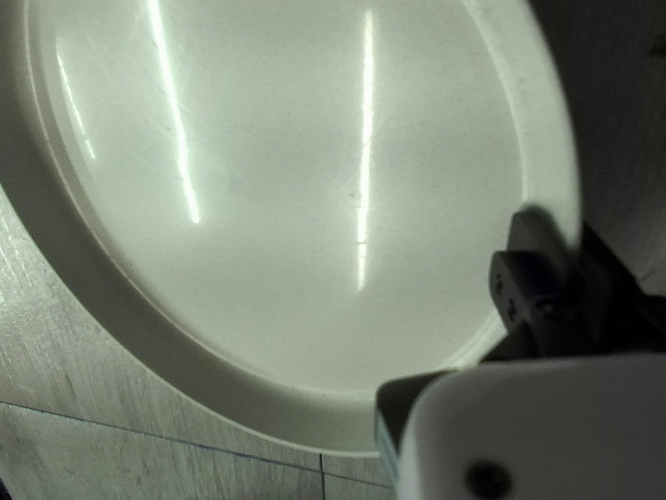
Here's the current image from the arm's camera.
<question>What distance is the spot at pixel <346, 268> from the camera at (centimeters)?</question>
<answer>20.7 cm</answer>
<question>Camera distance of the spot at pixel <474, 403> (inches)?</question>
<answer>3.1 in</answer>
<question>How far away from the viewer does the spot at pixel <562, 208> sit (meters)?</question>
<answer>0.140 m</answer>
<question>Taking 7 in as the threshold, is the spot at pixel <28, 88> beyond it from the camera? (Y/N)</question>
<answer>Y</answer>
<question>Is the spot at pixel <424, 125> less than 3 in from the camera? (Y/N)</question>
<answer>N</answer>
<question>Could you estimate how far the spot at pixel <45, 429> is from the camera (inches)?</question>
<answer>15.4 in</answer>
